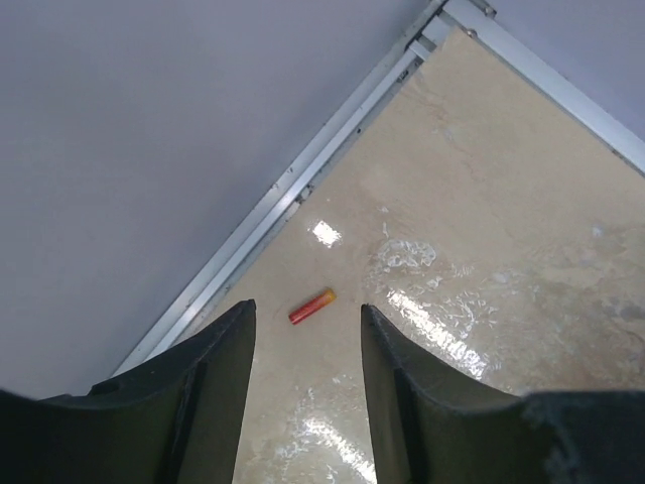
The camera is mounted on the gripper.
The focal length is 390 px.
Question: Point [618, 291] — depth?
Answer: ~12.9 inches

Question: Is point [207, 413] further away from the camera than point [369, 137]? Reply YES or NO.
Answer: NO

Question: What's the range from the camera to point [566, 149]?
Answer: ~13.1 inches

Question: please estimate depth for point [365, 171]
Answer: ~13.4 inches

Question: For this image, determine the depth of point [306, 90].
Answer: ~10.3 inches

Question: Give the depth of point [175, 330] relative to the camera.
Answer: ~13.5 inches

